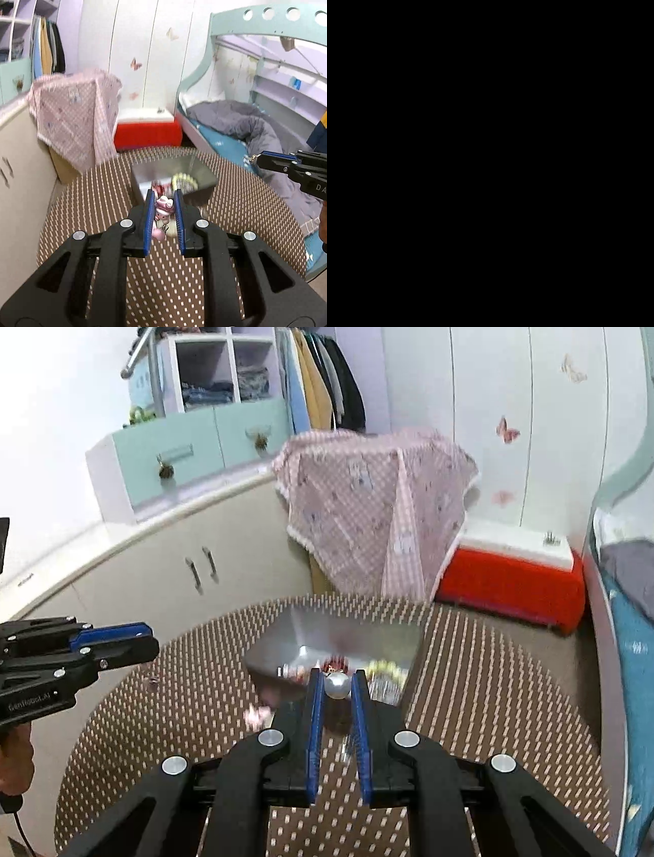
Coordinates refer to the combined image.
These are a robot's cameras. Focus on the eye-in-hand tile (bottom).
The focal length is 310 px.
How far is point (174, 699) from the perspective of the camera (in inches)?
12.58

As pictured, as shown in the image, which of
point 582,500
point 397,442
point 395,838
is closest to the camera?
point 395,838

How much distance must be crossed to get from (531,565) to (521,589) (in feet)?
0.40

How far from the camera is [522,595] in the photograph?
1214mm

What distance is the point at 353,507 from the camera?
1.05 m

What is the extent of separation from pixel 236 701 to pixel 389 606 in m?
0.23

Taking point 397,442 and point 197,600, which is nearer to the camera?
point 197,600

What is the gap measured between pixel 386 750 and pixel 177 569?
89.8 centimetres

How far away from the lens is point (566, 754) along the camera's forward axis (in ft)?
0.64

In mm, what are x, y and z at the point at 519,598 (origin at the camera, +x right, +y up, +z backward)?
(869, -21, -1230)

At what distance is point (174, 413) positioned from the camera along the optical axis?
31.20 inches

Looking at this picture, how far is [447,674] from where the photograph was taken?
30.6 centimetres

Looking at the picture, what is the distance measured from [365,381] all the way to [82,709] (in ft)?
5.91

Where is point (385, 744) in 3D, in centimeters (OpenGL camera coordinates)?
(1.5, -3.9, -7.2)

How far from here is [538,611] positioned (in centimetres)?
120.3

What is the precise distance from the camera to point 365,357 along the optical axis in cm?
126.9

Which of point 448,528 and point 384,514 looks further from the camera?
point 448,528
